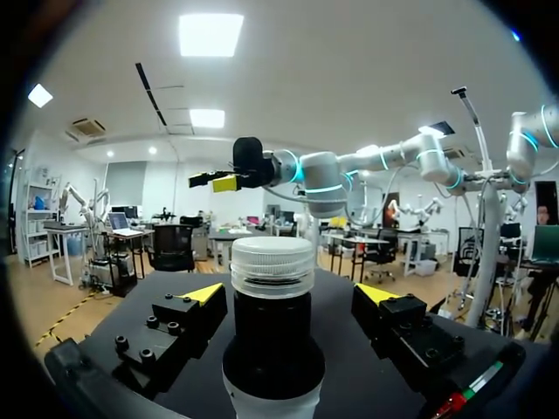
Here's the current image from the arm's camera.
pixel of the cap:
(272,266)
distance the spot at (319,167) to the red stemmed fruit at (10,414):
not in frame
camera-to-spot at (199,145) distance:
2722 millimeters
